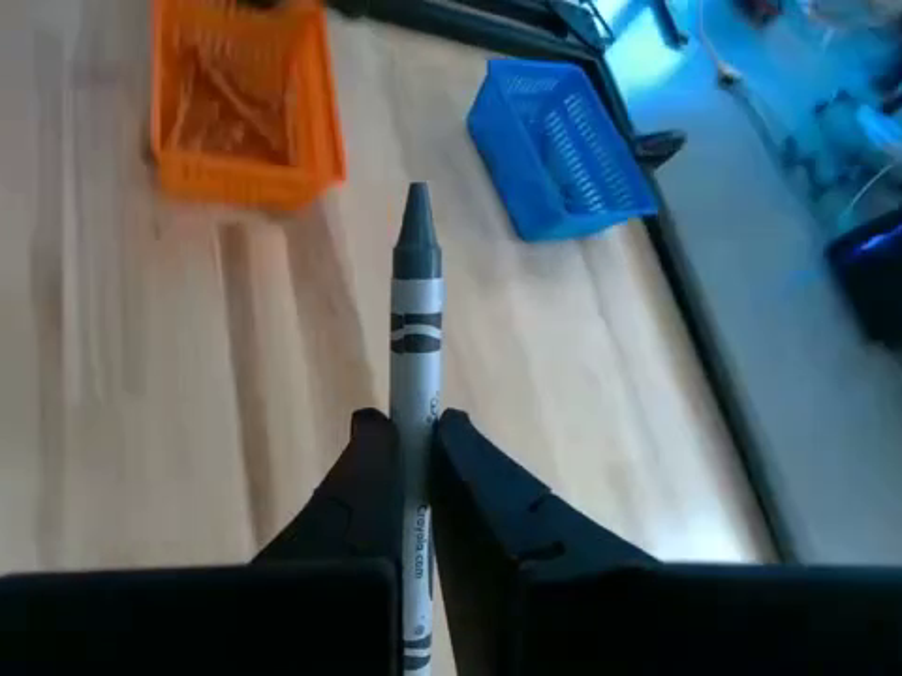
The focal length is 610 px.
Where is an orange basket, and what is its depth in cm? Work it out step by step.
Location: (247, 121)
Edges: (153, 105), (335, 105)
Size in pixels = 335 - 153 = 182 px
Physical size ≈ 11.5 cm
Distance = focal length × physical size / size in pixels = 610 × 11.5 / 182 = 38.5 cm
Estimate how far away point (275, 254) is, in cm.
39.1
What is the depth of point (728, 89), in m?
2.849
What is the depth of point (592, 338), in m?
0.486
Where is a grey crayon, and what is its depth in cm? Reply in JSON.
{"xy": [418, 284], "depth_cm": 9.5}
